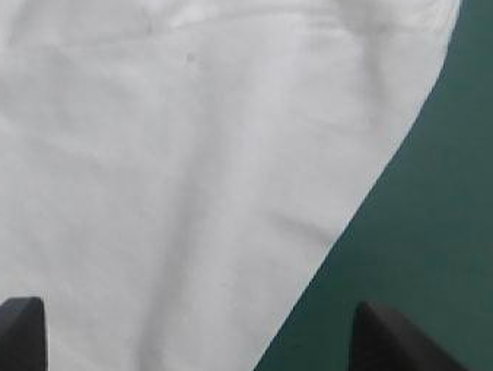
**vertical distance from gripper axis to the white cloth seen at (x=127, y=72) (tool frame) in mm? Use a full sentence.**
To bring the jaws onto the white cloth seen at (x=127, y=72) vertically in the wrist view, the gripper should travel 8 mm up.

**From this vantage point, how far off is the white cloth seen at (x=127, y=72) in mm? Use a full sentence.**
The white cloth seen at (x=127, y=72) is at a depth of 275 mm.

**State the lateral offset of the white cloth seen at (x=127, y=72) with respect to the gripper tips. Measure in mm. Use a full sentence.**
The side-to-side move that centers the gripper on the white cloth seen at (x=127, y=72) is 25 mm left.

